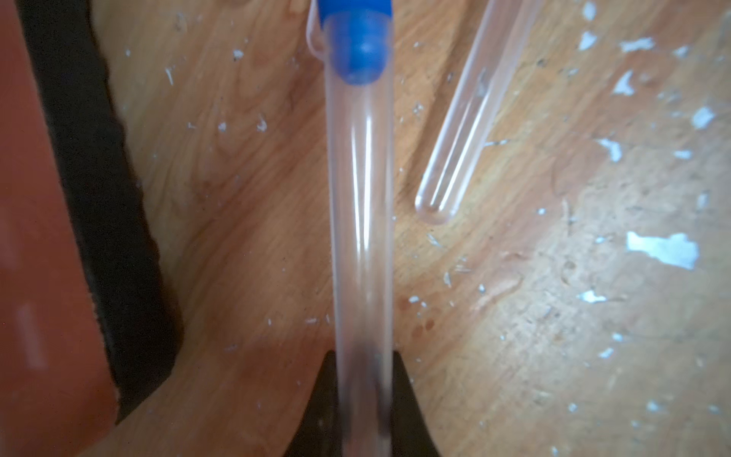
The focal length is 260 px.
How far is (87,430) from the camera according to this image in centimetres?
7.7

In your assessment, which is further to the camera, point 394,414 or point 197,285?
point 197,285

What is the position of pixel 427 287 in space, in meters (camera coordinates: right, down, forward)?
(0.021, 0.022, 0.093)

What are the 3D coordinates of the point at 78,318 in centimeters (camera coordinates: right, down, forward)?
(-8.9, 2.8, 7.8)

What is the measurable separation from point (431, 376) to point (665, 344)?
74mm

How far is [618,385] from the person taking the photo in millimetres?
84

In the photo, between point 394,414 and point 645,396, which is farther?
point 645,396

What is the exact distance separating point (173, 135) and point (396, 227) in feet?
0.331

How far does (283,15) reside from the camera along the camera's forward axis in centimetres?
9.6

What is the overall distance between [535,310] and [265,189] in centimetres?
10.7

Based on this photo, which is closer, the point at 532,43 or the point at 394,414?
the point at 394,414

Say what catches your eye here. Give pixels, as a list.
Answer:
- clear test tube (361,222)
- blue stopper (358,51)

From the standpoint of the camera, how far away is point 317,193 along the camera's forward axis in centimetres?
9.8

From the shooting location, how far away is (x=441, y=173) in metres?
0.089

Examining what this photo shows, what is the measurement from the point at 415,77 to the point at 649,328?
10.8cm

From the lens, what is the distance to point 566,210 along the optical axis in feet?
0.273

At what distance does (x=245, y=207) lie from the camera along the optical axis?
10.4 centimetres

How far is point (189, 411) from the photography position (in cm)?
11.5
